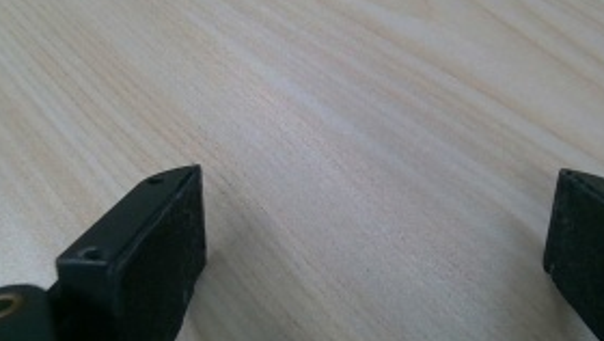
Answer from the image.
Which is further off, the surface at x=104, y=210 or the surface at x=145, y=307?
The surface at x=104, y=210
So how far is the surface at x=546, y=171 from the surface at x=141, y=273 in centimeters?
9.8 cm
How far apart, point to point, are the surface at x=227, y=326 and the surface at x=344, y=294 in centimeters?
2.6 cm
